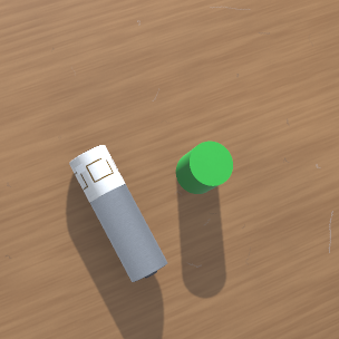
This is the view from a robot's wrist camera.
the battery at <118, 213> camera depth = 35.4 cm
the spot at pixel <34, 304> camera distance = 35.4 cm
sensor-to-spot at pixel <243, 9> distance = 42.1 cm
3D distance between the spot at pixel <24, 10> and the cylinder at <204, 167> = 13.1 cm
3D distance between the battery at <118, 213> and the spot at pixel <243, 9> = 15.1 cm
